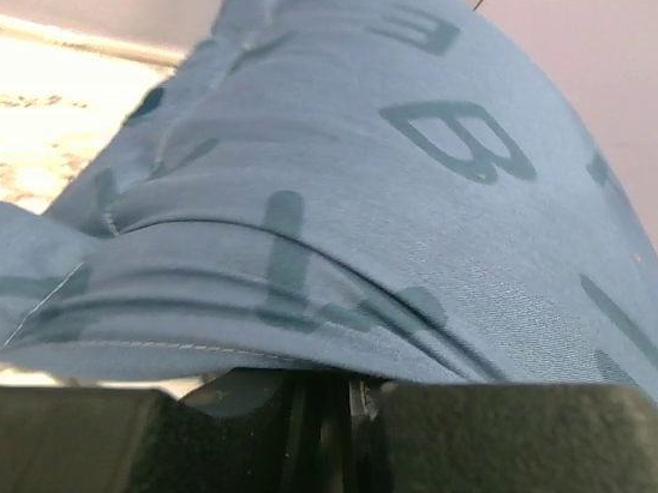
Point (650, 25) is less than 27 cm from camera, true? No.
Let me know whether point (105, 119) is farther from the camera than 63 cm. No.
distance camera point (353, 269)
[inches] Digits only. 4.1
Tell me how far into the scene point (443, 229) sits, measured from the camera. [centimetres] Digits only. 12.3
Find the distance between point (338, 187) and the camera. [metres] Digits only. 0.127
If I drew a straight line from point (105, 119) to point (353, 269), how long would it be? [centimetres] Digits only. 39.4
